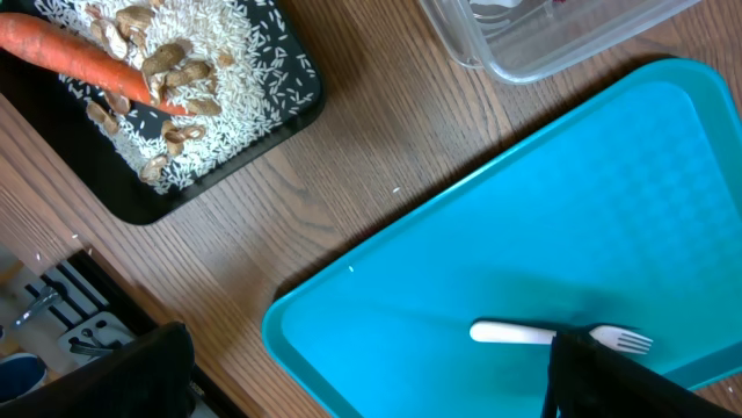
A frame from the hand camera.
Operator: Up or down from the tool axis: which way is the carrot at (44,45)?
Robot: Up
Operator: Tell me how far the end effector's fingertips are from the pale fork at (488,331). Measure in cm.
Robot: 28.2 centimetres
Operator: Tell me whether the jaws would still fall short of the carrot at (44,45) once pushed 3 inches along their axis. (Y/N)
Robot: Y
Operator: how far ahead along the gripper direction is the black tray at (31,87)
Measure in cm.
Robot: 21.3 centimetres
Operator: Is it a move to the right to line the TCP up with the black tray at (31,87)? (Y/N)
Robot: N
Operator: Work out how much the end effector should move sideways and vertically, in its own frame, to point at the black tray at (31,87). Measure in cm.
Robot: Left 24.9 centimetres; up 3.3 centimetres
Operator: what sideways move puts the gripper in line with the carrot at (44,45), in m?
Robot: Left 0.216 metres
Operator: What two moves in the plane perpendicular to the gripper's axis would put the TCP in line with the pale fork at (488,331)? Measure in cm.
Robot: Right 10.7 centimetres; down 17.9 centimetres
